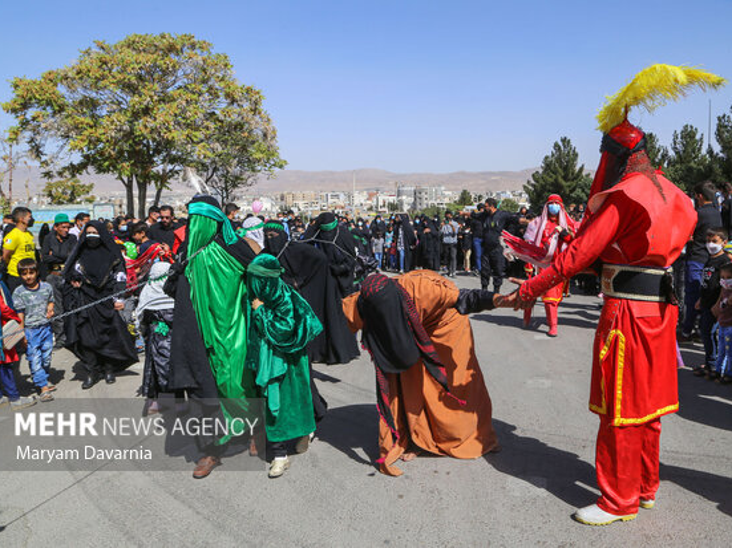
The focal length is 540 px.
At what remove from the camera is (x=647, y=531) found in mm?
3117

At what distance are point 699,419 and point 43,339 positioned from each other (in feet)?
22.9

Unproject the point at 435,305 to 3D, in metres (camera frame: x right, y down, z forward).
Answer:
(0.51, 0.24, 3.94)

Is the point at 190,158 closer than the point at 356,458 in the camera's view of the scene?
No

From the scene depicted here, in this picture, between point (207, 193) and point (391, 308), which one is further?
point (207, 193)

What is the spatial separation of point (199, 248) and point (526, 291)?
251 centimetres

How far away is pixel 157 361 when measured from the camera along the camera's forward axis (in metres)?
5.34

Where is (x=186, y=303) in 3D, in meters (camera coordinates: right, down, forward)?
(-1.41, 0.23, 4.27)

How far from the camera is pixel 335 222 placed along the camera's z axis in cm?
773

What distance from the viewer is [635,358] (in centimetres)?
311

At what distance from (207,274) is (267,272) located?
642 mm

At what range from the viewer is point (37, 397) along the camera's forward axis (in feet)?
20.5

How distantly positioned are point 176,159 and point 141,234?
1967cm

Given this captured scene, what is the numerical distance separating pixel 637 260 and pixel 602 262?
0.79 feet

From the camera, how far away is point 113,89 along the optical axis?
957 inches

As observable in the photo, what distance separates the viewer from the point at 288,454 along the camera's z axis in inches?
178

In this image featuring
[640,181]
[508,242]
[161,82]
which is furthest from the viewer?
[161,82]

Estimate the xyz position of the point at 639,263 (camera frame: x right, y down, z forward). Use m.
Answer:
(1.62, -0.06, 3.13)

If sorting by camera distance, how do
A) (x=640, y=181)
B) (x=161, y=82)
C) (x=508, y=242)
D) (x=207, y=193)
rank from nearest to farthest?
(x=640, y=181) < (x=508, y=242) < (x=207, y=193) < (x=161, y=82)

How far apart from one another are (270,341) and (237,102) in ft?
86.5

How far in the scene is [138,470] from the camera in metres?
4.33

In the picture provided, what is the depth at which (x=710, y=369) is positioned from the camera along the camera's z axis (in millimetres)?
6020

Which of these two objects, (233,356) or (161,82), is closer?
(233,356)
